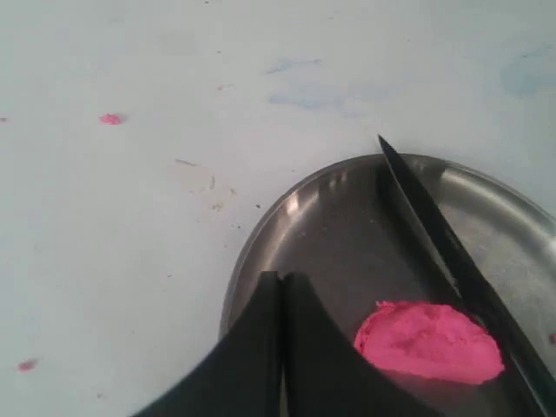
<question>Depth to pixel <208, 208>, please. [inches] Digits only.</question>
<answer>10.6</answer>
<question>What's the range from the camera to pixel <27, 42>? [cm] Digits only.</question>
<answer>31.3</answer>
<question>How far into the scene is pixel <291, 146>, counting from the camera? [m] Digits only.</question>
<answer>0.309</answer>
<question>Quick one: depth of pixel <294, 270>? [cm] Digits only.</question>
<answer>25.5</answer>
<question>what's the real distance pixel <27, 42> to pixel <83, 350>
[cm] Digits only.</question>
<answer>22.8</answer>
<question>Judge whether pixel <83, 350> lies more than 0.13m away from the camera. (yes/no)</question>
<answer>yes</answer>
